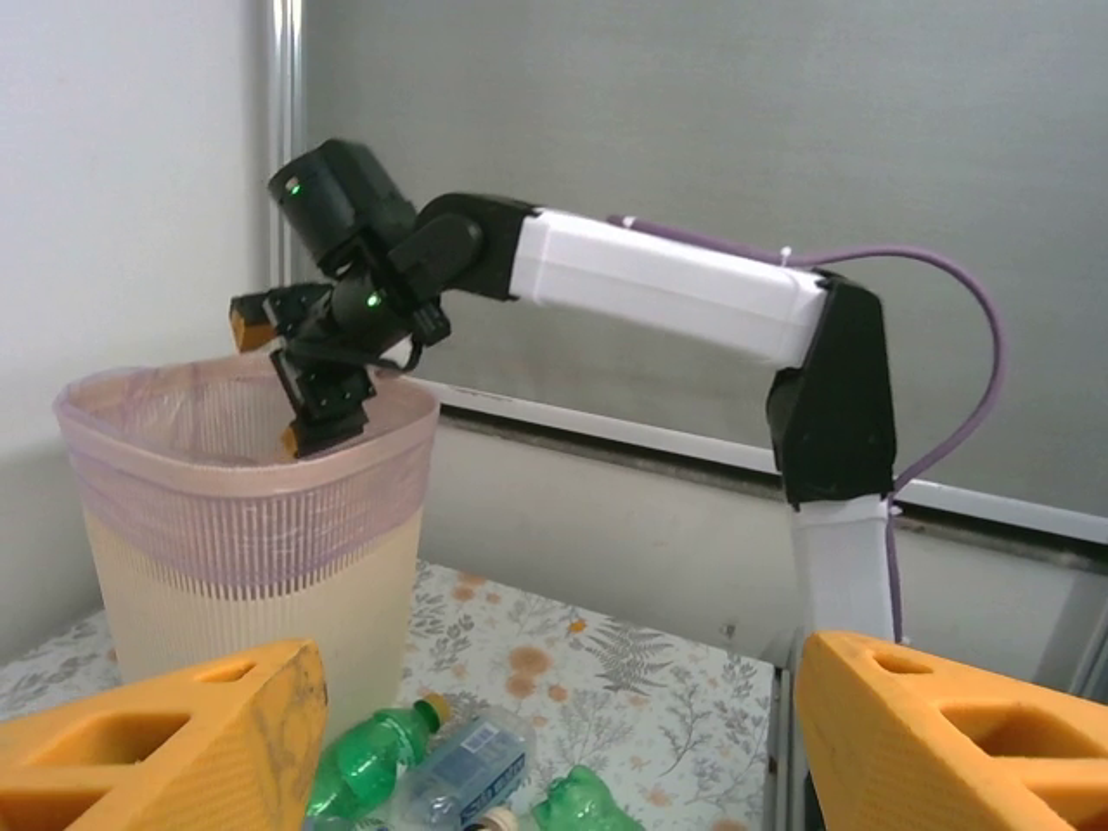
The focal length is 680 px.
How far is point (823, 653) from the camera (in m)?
0.084
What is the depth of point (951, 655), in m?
0.848
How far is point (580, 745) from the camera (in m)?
0.632
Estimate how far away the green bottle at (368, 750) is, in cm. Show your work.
Real size: about 5.3 cm
Edge pixels: (349, 731), (396, 778)
Apparent size = sqrt((396 - 349)^2 + (778 - 731)^2) = 66 px
Depth = focal length * real size / apparent size = 680 * 5.3 / 66 = 54.6 cm
